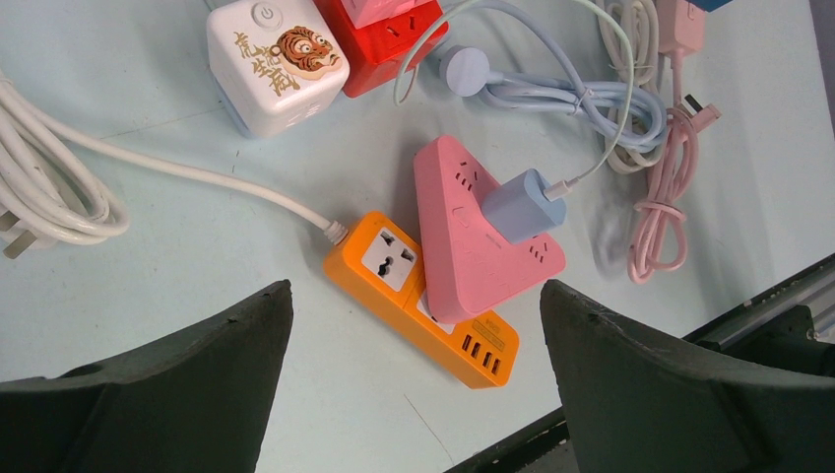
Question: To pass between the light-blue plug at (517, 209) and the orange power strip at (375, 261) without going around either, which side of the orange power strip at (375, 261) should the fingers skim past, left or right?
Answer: Right.

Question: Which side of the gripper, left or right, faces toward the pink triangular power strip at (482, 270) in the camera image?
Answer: Right.

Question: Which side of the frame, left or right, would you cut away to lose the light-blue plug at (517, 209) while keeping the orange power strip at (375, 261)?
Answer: Right.

